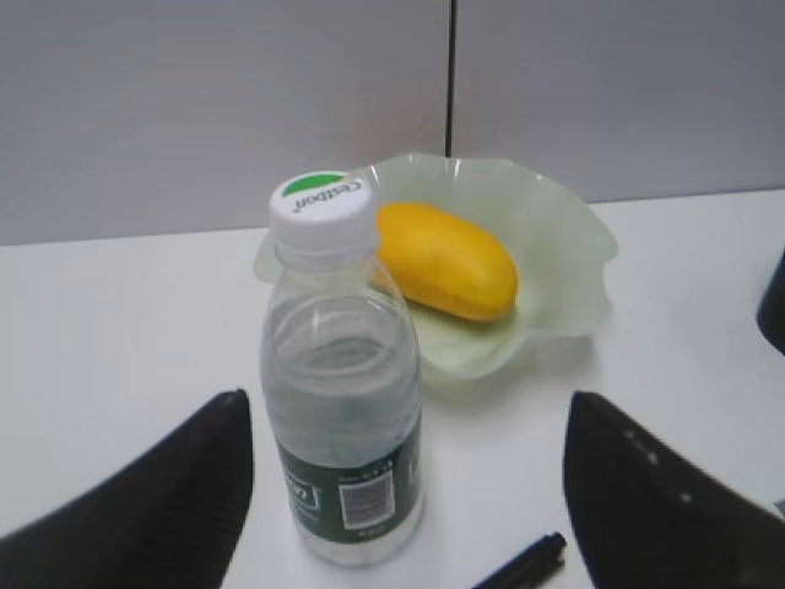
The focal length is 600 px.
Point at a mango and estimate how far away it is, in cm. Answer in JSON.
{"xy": [448, 264], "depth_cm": 35.8}
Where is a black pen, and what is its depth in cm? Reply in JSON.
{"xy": [541, 558], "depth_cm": 25.6}
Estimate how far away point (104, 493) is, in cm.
8.1
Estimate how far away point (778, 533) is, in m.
0.07
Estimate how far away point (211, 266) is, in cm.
44.5
